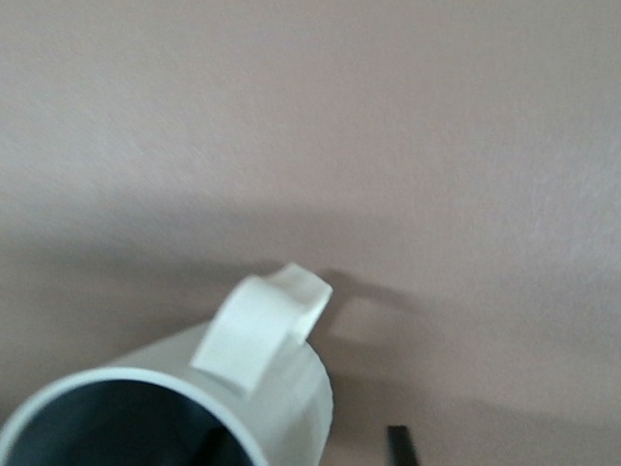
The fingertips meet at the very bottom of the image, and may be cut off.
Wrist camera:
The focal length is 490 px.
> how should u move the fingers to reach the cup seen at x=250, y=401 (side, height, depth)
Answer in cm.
left 1.4, up 2.7 and back 2.7
